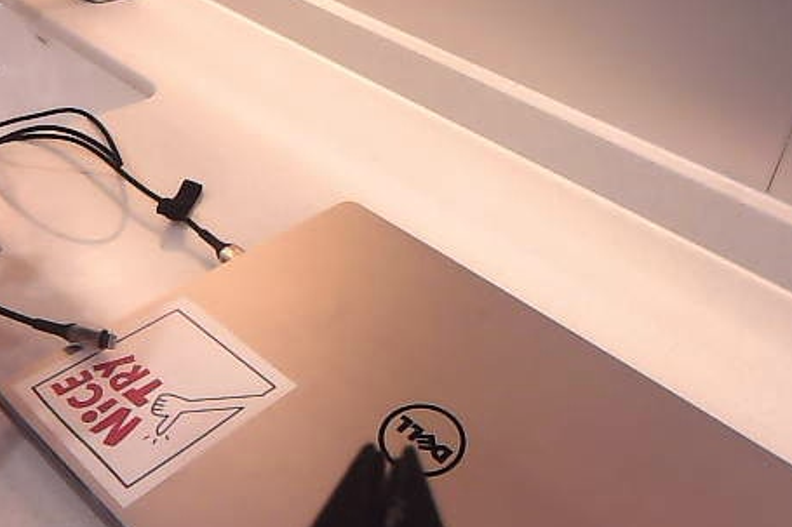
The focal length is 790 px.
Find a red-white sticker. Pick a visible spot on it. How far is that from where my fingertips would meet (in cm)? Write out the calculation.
Where the fingertips would meet: pixel (392, 480), depth ≈ 9.6 cm
Red-white sticker: pixel (140, 406), depth ≈ 36.0 cm
Forward = object depth - fingertip depth = 36.0 - 9.6 = 26.4 cm
Right of the fingertips ≈ -13.9 cm
Down from the fingertips ≈ 6.8 cm
Distance = √(forward² + right² + down²) = √(26.4² + (-13.9)² + 6.8²) = 30.6 cm
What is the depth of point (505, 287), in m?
0.50
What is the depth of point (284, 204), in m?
0.54
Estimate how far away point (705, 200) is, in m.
0.55
